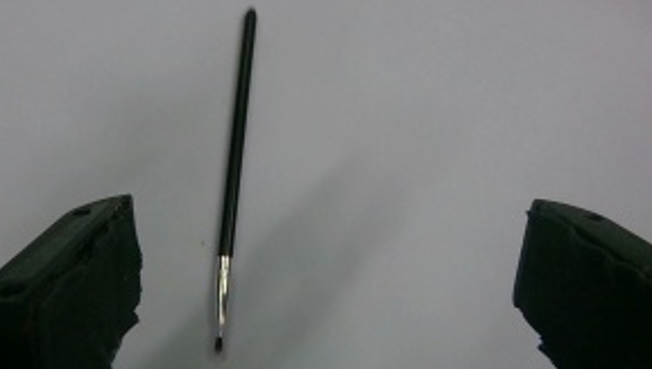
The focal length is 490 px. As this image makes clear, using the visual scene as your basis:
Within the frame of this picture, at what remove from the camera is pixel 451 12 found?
255 millimetres

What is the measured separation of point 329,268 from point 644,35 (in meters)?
0.216

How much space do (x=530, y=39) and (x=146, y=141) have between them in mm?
195

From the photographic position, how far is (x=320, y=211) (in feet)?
0.673

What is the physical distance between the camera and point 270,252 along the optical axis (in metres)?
0.195

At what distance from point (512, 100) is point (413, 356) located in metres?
0.131

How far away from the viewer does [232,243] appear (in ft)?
0.625

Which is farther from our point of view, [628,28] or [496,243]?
[628,28]

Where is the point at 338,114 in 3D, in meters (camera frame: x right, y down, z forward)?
(0.005, -0.031, 0.222)

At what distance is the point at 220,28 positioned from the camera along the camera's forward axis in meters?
0.223

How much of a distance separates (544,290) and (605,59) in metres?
0.220

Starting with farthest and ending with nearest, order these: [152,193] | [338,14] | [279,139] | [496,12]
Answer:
1. [496,12]
2. [338,14]
3. [279,139]
4. [152,193]

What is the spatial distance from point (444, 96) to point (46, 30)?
0.591 feet

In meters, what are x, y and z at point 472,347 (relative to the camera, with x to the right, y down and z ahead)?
(0.059, 0.066, 0.201)

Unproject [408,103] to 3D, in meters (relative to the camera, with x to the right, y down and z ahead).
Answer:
(0.037, -0.037, 0.232)

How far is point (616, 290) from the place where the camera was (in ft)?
0.246

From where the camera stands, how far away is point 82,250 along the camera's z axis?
76 millimetres

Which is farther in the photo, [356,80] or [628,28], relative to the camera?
[628,28]

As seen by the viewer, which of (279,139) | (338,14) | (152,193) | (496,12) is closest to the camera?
(152,193)

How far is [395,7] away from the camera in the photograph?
0.815 feet

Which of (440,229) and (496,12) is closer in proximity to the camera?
(440,229)

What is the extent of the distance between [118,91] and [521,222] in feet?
0.604

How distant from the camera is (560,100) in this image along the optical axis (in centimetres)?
25.2
